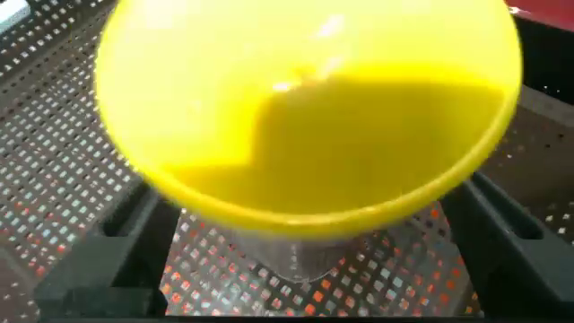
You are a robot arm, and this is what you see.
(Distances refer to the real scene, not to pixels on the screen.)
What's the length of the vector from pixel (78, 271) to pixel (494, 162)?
Pixel (494, 162) lies at a distance from pixel (78, 271) of about 28.0 cm.

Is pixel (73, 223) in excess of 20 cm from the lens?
Yes

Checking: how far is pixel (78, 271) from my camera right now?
Seen from the camera, pixel (78, 271) lies at a depth of 7.0 cm.

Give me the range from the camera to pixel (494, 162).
From the viewpoint of this photo, pixel (494, 162) is 24.2 cm away.

